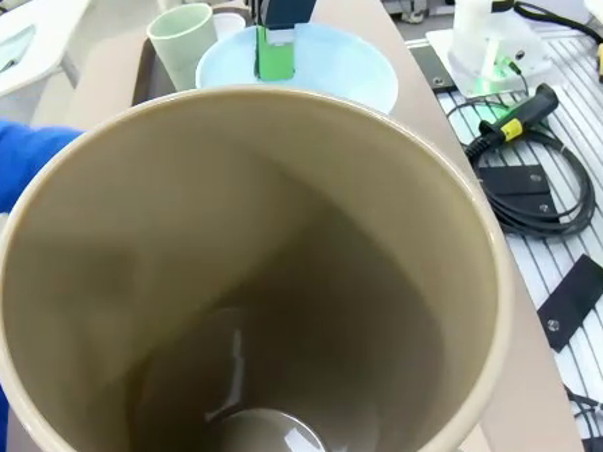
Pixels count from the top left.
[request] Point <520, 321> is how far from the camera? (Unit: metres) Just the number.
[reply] 0.455
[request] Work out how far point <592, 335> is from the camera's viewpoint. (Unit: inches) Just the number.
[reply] 22.2
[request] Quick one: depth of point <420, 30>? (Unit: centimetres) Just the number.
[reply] 234.4
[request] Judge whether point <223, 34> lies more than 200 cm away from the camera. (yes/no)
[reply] No.
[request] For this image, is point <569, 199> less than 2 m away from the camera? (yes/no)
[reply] Yes.
